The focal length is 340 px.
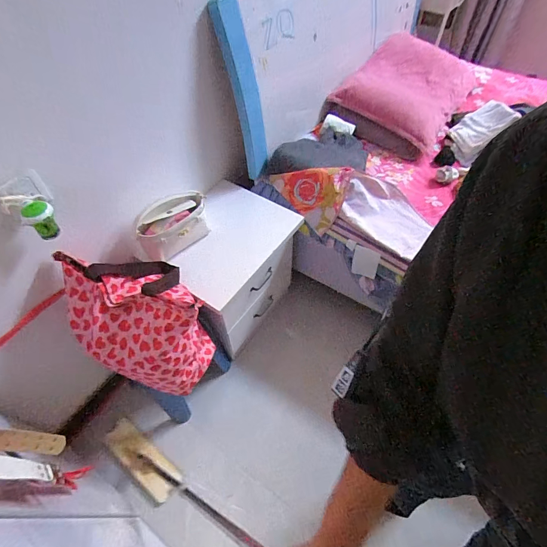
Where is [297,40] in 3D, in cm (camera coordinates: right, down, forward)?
(8.1, -78.1, 116.1)

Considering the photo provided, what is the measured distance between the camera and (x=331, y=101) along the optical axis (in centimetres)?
137.0

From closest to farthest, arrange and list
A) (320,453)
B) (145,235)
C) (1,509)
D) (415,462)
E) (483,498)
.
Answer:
(483,498) → (415,462) → (1,509) → (145,235) → (320,453)

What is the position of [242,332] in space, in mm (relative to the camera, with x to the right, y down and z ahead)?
(-115, 219, 1253)

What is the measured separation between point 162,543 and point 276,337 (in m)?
0.75

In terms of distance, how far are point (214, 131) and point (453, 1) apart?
5.039 ft

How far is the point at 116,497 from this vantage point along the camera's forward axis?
1012 mm

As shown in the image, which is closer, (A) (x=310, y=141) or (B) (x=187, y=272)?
(B) (x=187, y=272)

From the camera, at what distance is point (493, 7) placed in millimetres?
1929

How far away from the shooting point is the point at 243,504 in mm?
1089

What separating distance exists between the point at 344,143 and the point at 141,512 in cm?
145.3

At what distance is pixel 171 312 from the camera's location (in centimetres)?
73.3

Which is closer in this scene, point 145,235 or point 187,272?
point 145,235

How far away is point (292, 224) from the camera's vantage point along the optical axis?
117.7cm

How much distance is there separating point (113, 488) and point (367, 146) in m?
1.49

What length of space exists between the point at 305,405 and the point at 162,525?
600 mm

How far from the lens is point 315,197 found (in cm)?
117.9

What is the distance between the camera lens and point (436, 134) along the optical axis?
1423 millimetres

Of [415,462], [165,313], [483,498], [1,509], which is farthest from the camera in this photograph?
[165,313]

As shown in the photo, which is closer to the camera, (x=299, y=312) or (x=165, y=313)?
(x=165, y=313)

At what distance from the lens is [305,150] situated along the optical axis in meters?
1.30

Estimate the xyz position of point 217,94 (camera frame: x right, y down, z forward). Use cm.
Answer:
(-20.2, -64.2, 123.2)

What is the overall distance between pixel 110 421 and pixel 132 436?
0.09 m
